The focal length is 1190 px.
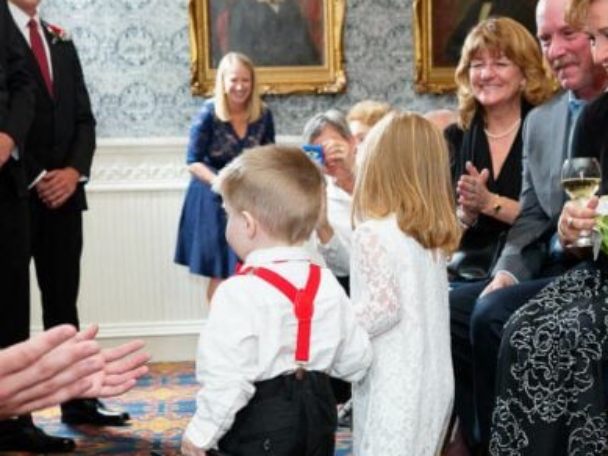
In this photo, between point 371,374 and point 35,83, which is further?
point 35,83

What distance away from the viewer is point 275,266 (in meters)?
2.49

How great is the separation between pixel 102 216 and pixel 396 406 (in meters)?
5.12

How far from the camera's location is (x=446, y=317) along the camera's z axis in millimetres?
2866

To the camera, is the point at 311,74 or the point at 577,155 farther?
the point at 311,74

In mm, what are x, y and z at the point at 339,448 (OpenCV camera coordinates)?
(139, 856, 4554)

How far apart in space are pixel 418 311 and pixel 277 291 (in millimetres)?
477

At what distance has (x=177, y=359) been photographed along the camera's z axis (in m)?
7.69

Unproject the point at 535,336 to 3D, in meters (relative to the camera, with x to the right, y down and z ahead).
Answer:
(0.56, 0.26, 2.88)

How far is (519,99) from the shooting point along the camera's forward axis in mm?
4240

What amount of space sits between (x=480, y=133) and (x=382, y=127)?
59.3 inches

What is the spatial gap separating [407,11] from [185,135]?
5.44ft

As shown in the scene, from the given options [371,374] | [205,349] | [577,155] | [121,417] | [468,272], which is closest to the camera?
[205,349]

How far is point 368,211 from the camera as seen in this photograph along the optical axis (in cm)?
285

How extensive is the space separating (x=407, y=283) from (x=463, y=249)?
1.59 metres

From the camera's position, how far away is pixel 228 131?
6832mm

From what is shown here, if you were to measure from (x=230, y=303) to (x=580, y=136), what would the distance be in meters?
1.31

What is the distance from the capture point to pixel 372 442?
2.71 meters

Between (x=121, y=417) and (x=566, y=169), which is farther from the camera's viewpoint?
(x=121, y=417)

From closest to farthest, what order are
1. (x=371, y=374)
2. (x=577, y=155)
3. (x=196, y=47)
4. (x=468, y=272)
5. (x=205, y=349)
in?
(x=205, y=349), (x=371, y=374), (x=577, y=155), (x=468, y=272), (x=196, y=47)

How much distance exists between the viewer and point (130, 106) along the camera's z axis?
25.0 ft

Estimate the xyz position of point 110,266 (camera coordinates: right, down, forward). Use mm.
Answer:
(-1252, 249, 7643)

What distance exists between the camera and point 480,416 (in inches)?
145
